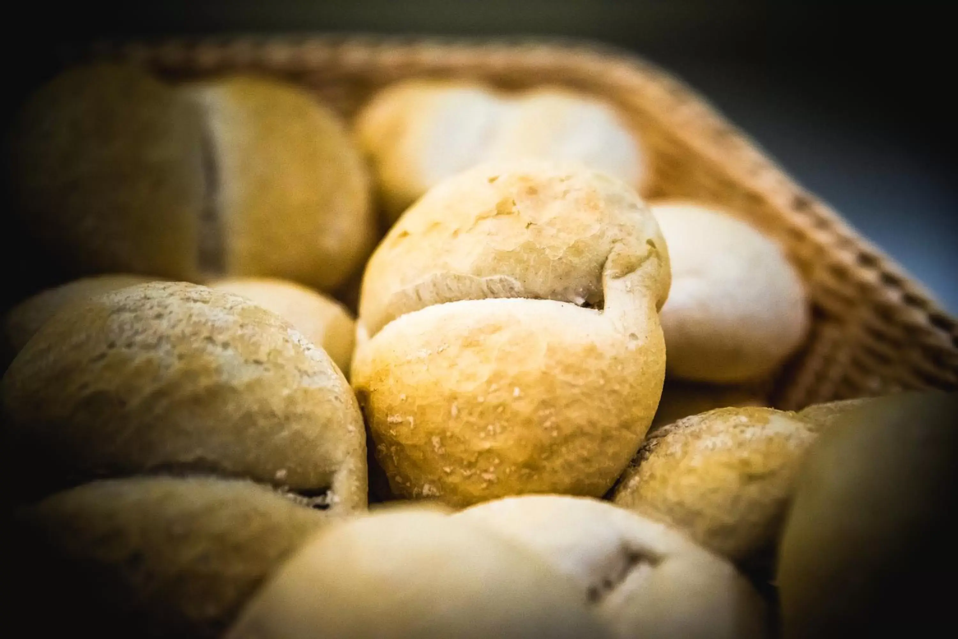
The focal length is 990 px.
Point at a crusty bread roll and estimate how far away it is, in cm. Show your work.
Location: (192, 179)
Endpoints: (13, 150), (370, 205)
Span in the image = sqrt((370 - 13)^2 + (205 - 150)^2) = 361 px
Physical span ≈ 9.5 cm
Distance from the camera = focal length * physical span / span in the image = 990 * 9.5 / 361 = 26.1 cm
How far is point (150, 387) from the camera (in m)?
0.172
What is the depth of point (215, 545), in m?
0.161
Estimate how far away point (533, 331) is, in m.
0.188
